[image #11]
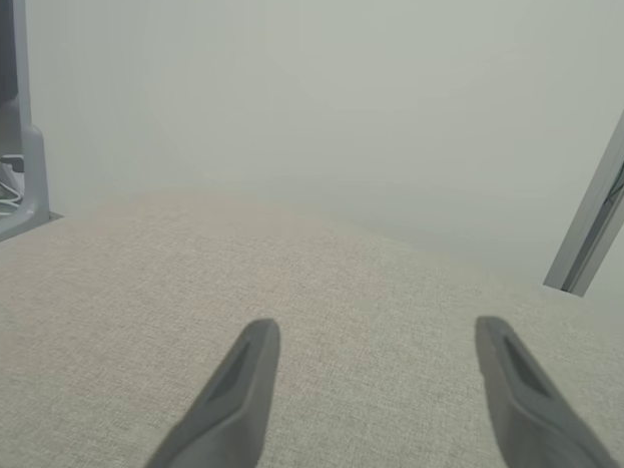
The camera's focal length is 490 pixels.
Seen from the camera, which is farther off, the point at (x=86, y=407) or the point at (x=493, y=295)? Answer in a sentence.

The point at (x=493, y=295) is further.

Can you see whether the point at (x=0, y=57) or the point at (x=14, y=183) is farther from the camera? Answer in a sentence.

The point at (x=0, y=57) sits farther back.

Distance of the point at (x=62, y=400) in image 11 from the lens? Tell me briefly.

About 24.5 cm from the camera.

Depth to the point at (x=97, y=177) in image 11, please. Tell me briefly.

Roughly 95.0 cm.

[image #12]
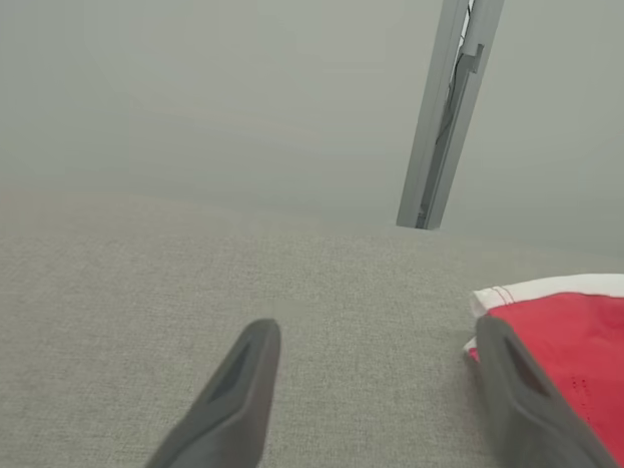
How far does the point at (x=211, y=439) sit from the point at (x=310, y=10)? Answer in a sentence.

They're about 59.7 cm apart.

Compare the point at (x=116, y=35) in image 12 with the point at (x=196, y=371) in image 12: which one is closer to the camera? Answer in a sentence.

The nearer one is the point at (x=196, y=371) in image 12.

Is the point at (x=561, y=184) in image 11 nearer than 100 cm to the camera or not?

Yes

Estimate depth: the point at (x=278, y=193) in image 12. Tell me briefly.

About 70.7 cm.

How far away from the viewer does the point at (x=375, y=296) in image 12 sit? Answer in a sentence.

The depth is 30.5 cm.

